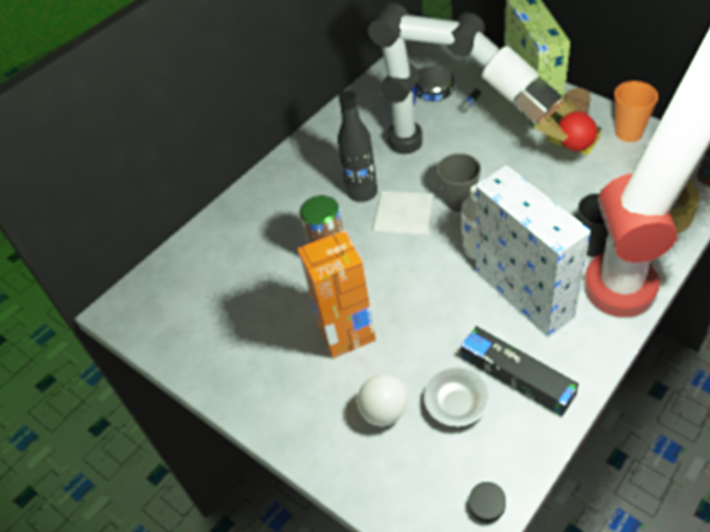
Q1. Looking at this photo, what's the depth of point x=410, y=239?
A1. Roughly 1.41 metres

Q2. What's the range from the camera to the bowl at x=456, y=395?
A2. Roughly 1.21 metres

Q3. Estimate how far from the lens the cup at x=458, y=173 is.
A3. Roughly 1.44 metres

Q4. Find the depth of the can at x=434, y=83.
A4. Roughly 1.62 metres

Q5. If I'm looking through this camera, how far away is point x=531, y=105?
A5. Roughly 1.32 metres

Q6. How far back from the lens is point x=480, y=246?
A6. Roughly 1.28 metres

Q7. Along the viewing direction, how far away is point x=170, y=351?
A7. Roughly 1.33 metres

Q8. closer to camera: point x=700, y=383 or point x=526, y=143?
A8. Point x=526, y=143

